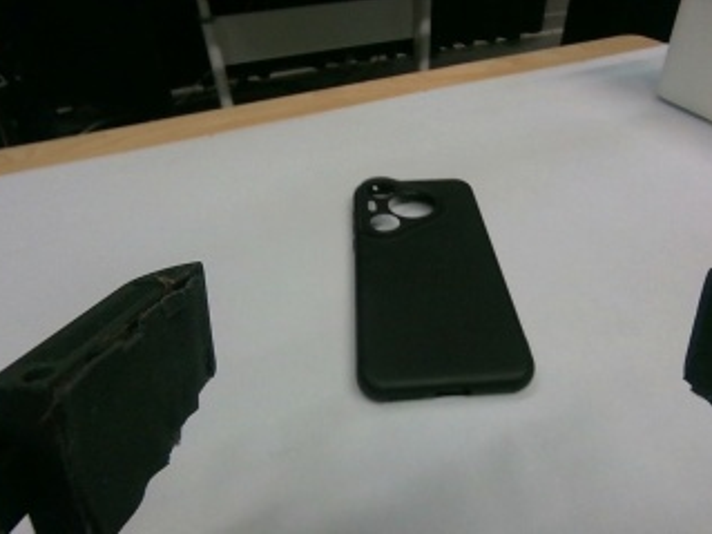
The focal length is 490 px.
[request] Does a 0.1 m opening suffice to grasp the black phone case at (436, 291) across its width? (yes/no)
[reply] Yes.
